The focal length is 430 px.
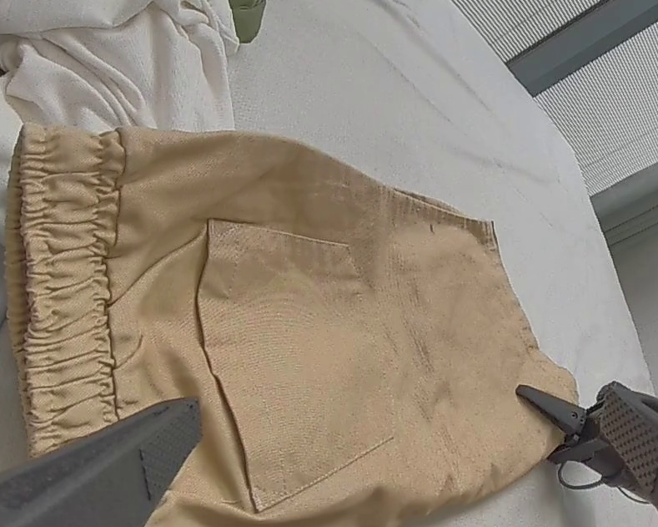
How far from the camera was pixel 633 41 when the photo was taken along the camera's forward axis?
1.087 metres

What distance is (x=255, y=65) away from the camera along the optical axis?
1.046ft

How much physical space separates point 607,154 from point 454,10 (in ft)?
3.575

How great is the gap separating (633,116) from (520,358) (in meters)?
1.509

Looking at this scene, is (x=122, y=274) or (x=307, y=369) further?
(x=307, y=369)

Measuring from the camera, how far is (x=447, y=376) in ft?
1.090

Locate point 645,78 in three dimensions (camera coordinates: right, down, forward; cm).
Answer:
(114.5, -64.4, 121.2)

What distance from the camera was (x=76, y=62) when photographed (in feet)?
0.528

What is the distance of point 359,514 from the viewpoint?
20.2 cm

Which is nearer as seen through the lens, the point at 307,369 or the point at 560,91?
the point at 307,369

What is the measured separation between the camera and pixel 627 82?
4.049ft

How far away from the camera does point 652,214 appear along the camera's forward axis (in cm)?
159.6

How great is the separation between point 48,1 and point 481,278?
42.9cm

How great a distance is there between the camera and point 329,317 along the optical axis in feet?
0.836

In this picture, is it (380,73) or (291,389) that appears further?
(380,73)

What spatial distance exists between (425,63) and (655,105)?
138.2 cm

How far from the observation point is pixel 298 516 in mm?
170

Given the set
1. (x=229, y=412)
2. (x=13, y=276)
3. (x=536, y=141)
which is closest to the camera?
(x=13, y=276)

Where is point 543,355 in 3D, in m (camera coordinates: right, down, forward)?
(0.250, 0.117, 0.477)

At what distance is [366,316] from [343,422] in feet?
0.290

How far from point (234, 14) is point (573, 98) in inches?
56.94

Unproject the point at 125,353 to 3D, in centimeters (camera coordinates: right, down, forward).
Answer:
(-6.7, 3.1, 14.0)

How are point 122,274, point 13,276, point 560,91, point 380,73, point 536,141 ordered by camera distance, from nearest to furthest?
point 13,276 → point 122,274 → point 380,73 → point 536,141 → point 560,91
